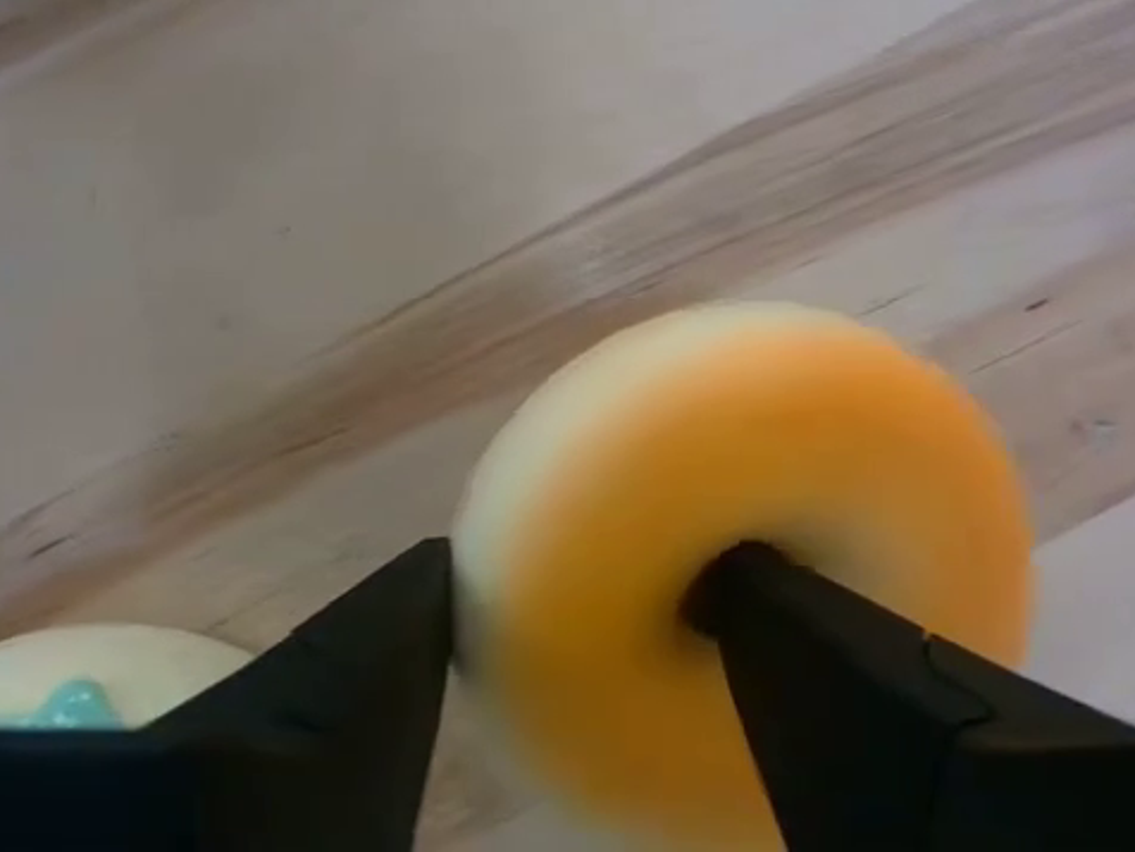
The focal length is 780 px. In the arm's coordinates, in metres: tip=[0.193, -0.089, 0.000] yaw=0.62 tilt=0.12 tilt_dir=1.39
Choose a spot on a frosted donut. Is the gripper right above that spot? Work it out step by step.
Frosted donut: at (745, 423)
Going straight down, the gripper lands at: (588, 564)
Error right in the picture ≈ 0.015 m
Error up in the picture ≈ 0.025 m
Picture right, in the arm's axes = (cos(yaw), sin(yaw)) = (cos(0.62), sin(0.62)) = (0.814, 0.581)
Picture up, in the arm's axes = (-sin(yaw), cos(yaw)) = (-0.581, 0.814)
Move = error right · picture right + error up · picture up = 0.015 · (0.814, 0.581) + 0.025 · (-0.581, 0.814) = (-0.002, 0.029) m
Goal = tip + move = (0.193, -0.089) + (-0.002, 0.029) = (0.191, -0.060) m
Distance to move = √((-0.002)² + 0.029²) = 0.029 m
Lined up (within 0.02 m)? 0.029 ≥ 0.02, so no
